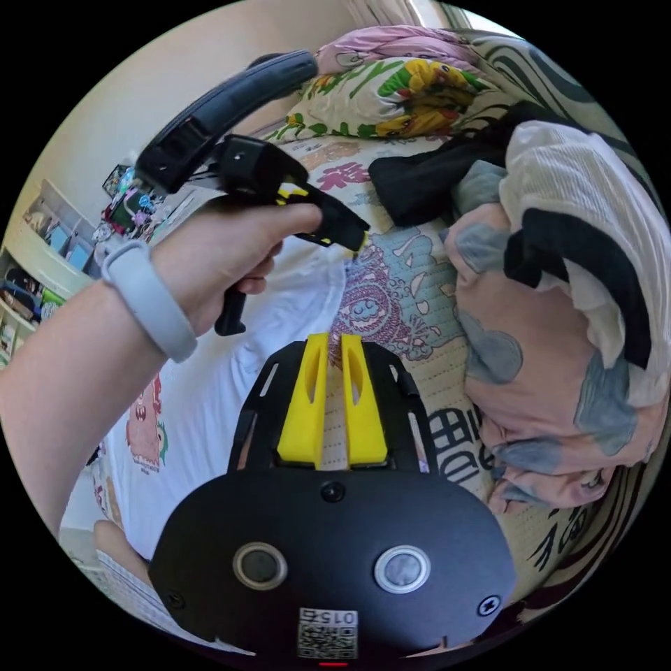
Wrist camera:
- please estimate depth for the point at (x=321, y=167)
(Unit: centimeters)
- 35 centimeters from the camera.
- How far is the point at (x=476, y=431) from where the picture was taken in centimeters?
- It's 13 centimeters away.
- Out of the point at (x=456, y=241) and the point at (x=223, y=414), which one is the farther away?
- I think the point at (x=223, y=414).
